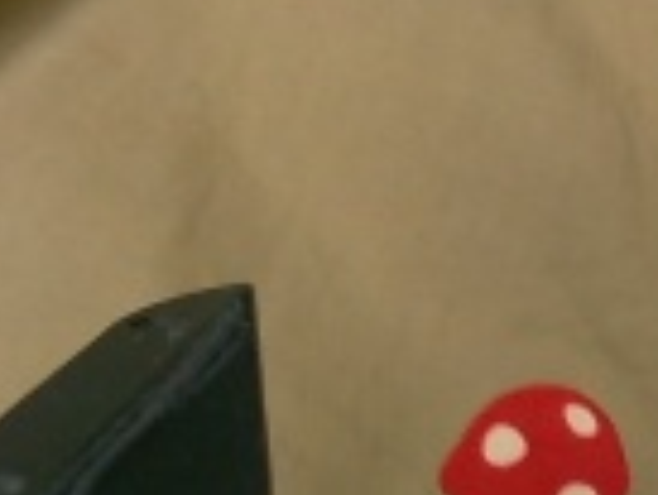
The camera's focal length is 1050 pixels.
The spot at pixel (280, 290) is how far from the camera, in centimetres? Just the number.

16.1

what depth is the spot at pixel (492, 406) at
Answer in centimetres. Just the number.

14.1

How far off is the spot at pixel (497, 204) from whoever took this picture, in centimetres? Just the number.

15.9

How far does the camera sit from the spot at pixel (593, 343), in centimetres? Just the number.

14.3

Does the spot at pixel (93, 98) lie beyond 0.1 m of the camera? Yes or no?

yes

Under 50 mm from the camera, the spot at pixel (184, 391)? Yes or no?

no

